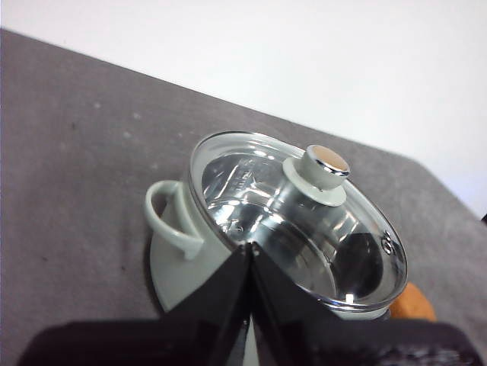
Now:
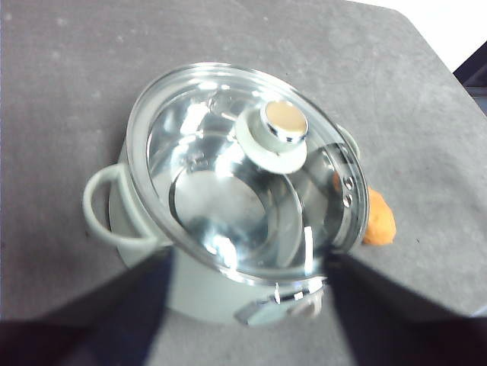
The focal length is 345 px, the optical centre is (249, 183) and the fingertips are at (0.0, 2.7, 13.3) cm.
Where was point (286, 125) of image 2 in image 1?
[331, 162]
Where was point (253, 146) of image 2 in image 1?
[300, 181]
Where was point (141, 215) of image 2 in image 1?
[193, 218]
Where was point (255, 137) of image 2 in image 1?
[302, 175]
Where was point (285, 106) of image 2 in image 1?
[329, 152]
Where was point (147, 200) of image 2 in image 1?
[201, 203]
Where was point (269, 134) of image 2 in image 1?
[316, 165]
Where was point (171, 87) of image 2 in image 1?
[229, 144]
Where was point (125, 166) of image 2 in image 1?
[185, 181]
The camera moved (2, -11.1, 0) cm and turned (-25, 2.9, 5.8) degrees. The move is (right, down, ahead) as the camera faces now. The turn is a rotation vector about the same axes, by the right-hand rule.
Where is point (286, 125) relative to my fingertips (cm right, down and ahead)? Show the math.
Same point in image 1: (331, 162)
Lens distortion: small
With the camera's turn undone = (331, 162) rotated by (25, -2.9, -5.8) degrees = (311, -12)
Disparity in y = -12 - 125 = -137 px
Pixels from centre = -12 - 183 = -195 px
Depth = (focal length × move down - pixels from centre × move ahead) / disparity = (345 × (-11.1) - (-195) × 0) / (-137) = (-3829.5 - 0) / (-137) = -3829.5 / (-137) = 28.0 cm
Right of the camera = (x - centre x) × depth / focal length = (286 - 249) × 28.0 / 345 = 3.0 cm
Down from the camera = (y - centre y) × depth / focal length = (125 - 183) × 28.0 / 345 = -4.7 cm
From the fingertips = (right, down, depth) - fingertips = (3.0, -4.7, 28.0) - (0.0, 2.7, 13.3) = (3.0, -7.4, 14.7) cm
Would the fingertips close on that exact spot? no
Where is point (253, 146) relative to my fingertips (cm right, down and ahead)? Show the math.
Same point in image 1: (300, 181)
Lens distortion: small
With the camera's turn undone = (300, 181) rotated by (25, -2.9, -5.8) degrees = (278, 15)
Disparity in y = 15 - 146 = -131 px
Pixels from centre = 15 - 183 = -168 px
Depth = (focal length × move down - pixels from centre × move ahead) / disparity = (345 × (-11.1) - (-168) × 0) / (-131) = (-3829.5 - 0) / (-131) = -3829.5 / (-131) = 29.2 cm
Right of the camera = (x - centre x) × depth / focal length = (253 - 249) × 29.2 / 345 = 0.3 cm
Down from the camera = (y - centre y) × depth / focal length = (146 - 183) × 29.2 / 345 = -3.1 cm
From the fingertips = (right, down, depth) - fingertips = (0.3, -3.1, 29.2) - (0.0, 2.7, 13.3) = (0.3, -5.8, 15.9) cm
Would the fingertips close on that exact spot? no
